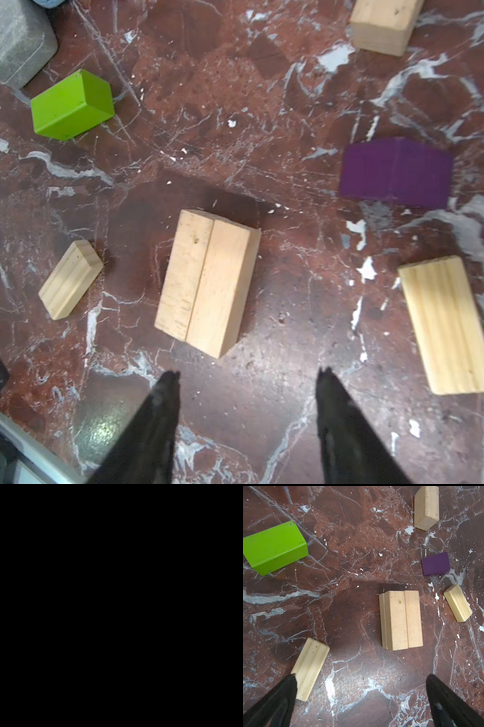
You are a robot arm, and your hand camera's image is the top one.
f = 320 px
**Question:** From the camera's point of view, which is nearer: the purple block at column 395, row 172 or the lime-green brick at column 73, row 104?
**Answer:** the purple block

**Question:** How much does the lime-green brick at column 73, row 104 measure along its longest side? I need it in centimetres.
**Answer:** approximately 7.1 centimeters

